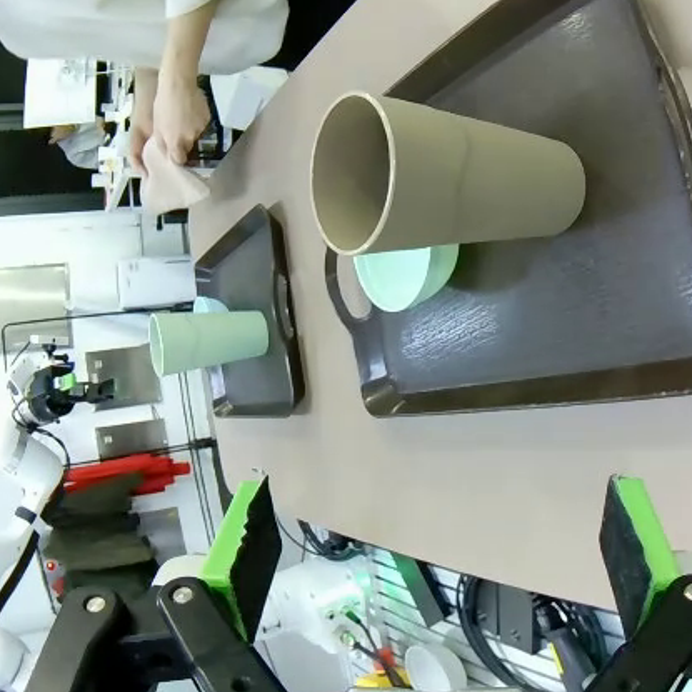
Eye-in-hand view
**Is the tan cup at <451, 194> too big across to fit between gripper fingers set to 4 cm? True or false?**
true

**where is the tan cup at <451, 194> relative to the mint green bowl at <406, 274> in camera left/right, up/down, forward/back terms? I need it in centimetres. Use signs: + is left and up and forward.**
-2.9, +2.8, -16.2

